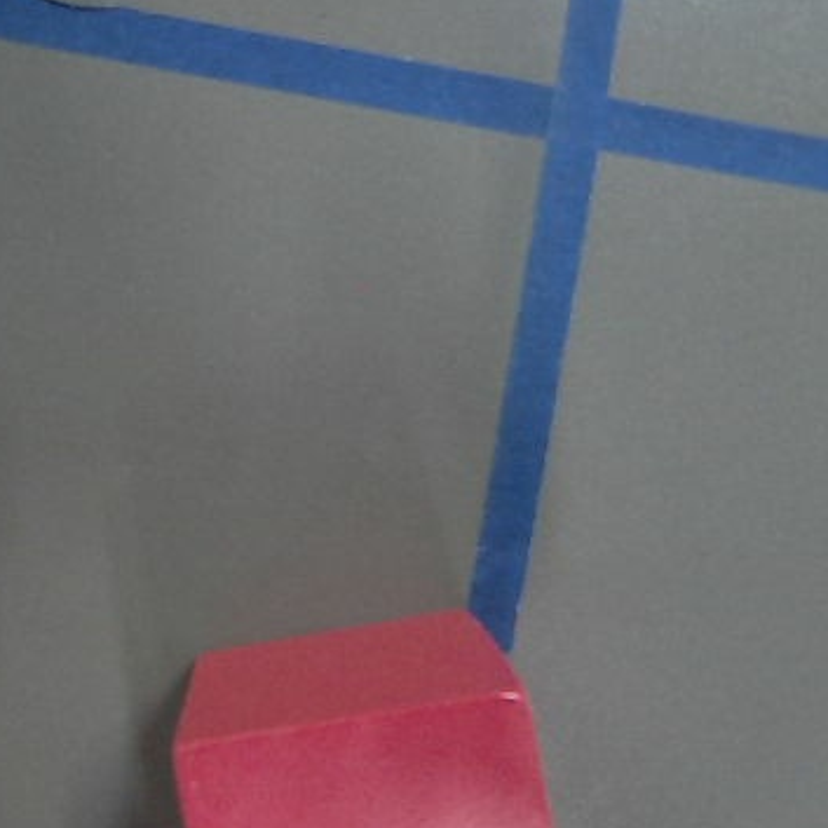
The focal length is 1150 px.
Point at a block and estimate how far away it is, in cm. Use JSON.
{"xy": [362, 761], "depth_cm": 16.1}
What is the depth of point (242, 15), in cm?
21.2
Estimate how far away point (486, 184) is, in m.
0.21
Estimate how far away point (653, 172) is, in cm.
21.7
